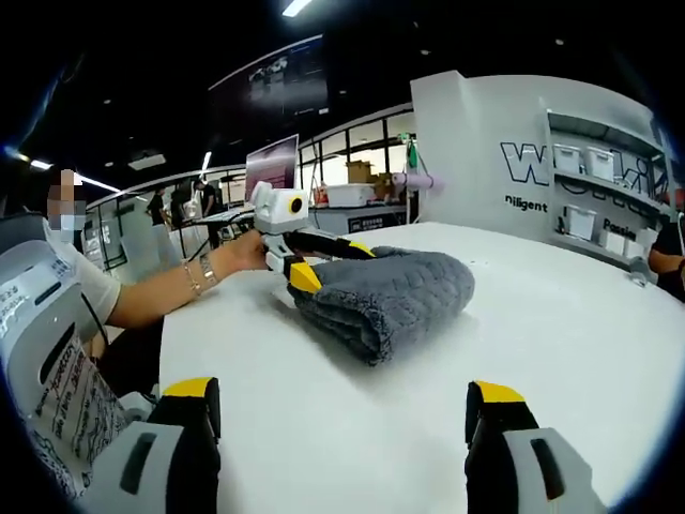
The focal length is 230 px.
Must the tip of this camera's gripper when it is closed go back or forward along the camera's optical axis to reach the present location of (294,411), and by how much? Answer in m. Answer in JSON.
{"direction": "forward", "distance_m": 0.031}

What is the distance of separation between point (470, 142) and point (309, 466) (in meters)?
2.867

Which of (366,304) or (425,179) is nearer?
(366,304)

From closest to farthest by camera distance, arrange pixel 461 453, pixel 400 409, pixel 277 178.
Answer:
pixel 461 453
pixel 400 409
pixel 277 178

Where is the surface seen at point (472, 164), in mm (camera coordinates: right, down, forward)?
(1465, -1273, 2026)

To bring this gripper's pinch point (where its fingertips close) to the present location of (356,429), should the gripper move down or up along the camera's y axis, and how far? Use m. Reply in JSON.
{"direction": "down", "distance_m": 0.059}

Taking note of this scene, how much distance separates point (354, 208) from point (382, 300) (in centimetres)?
217.8

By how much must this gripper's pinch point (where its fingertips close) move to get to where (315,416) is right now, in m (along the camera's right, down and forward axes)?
(-0.034, 0.056, 0.027)

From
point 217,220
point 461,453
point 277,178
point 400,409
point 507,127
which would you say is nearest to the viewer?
point 461,453

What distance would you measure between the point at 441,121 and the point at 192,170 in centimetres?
646.4

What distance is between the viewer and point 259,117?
2.018 feet

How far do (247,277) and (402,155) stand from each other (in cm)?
371.8

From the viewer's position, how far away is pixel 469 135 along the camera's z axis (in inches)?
75.25

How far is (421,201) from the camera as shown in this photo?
8.380 feet

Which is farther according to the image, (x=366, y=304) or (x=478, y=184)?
(x=478, y=184)

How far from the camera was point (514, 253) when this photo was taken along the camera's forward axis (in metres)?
0.552

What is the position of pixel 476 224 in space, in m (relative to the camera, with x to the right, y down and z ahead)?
(1.516, -0.592, 2.198)

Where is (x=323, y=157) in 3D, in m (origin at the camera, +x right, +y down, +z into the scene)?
(-0.476, -2.853, 4.888)

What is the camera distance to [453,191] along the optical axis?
7.428 ft

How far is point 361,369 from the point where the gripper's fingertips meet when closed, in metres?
0.084

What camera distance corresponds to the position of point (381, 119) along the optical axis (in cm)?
331.3

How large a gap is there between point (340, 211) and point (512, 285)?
2.012 metres

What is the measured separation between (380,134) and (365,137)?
15.41 inches

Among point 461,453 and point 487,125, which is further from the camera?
point 487,125

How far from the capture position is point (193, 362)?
20.4 centimetres

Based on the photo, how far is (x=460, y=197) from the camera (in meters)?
2.236

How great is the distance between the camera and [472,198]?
2.157 m
